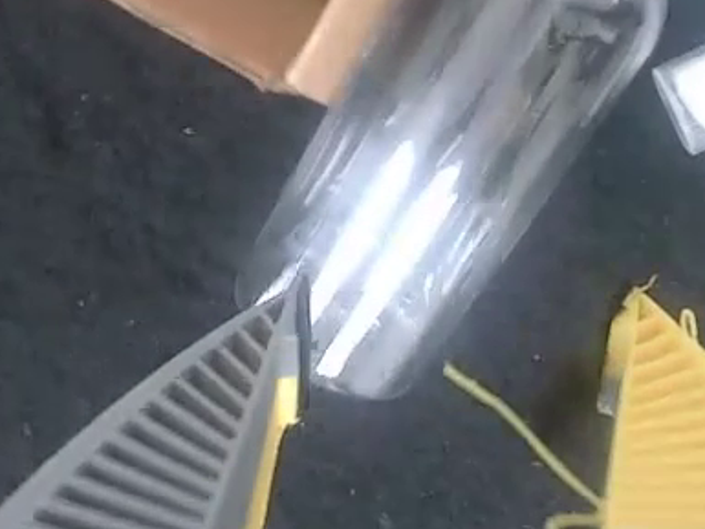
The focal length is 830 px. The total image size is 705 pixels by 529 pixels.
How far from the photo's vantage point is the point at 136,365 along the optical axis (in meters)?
0.22

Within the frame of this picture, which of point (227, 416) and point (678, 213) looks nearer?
point (227, 416)

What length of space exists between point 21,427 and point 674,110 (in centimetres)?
18.4

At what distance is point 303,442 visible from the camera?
8.49 inches

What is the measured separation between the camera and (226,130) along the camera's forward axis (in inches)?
7.37

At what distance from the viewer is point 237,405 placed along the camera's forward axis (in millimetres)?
107

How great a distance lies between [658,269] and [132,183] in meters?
0.12

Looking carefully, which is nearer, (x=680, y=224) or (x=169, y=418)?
(x=169, y=418)

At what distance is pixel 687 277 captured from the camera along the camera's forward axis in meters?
0.18

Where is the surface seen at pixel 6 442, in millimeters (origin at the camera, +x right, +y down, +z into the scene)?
(-93, 47, 236)

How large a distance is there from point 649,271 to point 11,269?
154 mm

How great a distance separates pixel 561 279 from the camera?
185 mm

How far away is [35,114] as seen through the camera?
196mm

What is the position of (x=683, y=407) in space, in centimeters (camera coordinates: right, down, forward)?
(4.2, 1.8, 10.6)

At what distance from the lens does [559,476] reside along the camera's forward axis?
8.08 inches

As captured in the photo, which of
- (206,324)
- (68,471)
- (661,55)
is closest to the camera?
(68,471)

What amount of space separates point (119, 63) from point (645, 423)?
0.14 m
